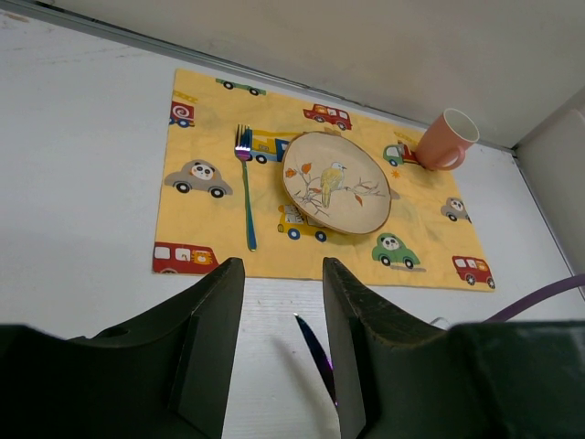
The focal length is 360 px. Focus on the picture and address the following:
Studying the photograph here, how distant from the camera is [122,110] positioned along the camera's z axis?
509 millimetres

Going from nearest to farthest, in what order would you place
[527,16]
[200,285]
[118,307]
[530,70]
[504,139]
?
[200,285], [118,307], [527,16], [530,70], [504,139]

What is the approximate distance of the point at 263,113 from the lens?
0.617 meters

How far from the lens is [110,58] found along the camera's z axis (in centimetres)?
55.1

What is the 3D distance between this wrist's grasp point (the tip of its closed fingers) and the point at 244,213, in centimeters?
35.7

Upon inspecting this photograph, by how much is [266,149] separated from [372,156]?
21.2 centimetres

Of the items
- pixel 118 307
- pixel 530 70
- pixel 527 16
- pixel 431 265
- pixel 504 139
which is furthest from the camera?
pixel 504 139

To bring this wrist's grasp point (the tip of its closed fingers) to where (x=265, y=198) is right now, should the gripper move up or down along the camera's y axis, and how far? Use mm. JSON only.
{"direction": "up", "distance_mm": 54}

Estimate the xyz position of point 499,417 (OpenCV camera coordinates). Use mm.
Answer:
(17, 16, 29)

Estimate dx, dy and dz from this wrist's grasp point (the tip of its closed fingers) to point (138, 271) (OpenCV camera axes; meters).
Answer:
(-0.173, 0.037, 0.257)

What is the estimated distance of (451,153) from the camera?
0.659 metres

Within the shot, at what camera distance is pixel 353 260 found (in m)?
0.530

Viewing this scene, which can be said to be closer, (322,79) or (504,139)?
(322,79)

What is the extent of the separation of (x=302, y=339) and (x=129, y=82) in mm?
454

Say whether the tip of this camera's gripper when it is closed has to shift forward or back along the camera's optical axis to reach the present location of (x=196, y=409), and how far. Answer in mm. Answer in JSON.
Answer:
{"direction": "back", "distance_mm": 70}

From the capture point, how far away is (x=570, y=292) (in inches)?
27.60

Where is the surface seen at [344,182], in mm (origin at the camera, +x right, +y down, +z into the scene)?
(81, -70, 594)

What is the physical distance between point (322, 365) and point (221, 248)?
7.49 inches

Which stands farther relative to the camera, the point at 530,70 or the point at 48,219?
the point at 530,70

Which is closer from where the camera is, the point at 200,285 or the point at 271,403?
the point at 200,285

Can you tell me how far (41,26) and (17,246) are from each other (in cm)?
36.8

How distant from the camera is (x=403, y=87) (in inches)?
29.74

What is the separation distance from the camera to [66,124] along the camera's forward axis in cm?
46.3

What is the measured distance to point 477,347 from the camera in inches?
1.27

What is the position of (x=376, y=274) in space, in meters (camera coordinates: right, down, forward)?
(0.121, 0.075, 0.533)

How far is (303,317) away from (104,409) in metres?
0.418

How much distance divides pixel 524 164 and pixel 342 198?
641 millimetres
